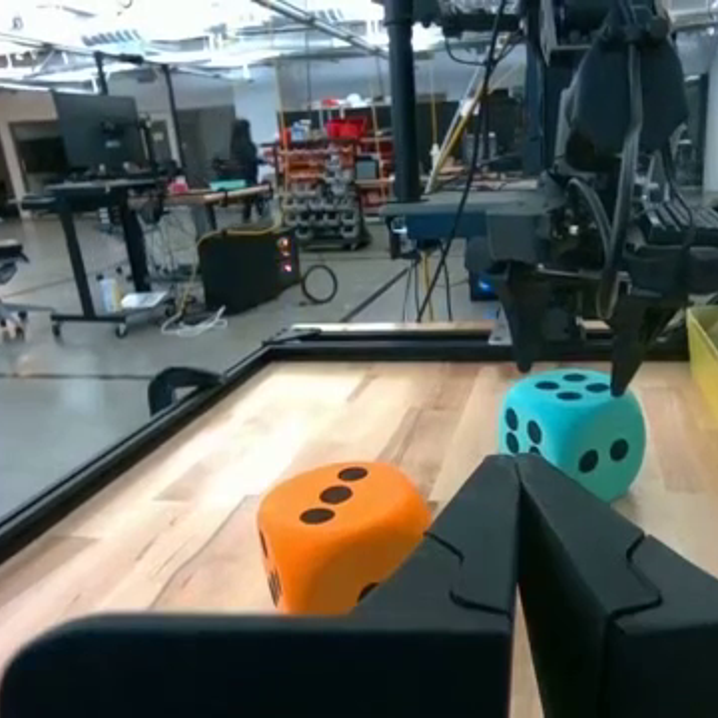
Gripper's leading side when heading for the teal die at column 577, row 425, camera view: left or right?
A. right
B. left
A.
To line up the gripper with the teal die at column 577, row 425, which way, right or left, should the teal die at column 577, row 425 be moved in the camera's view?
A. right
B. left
B.
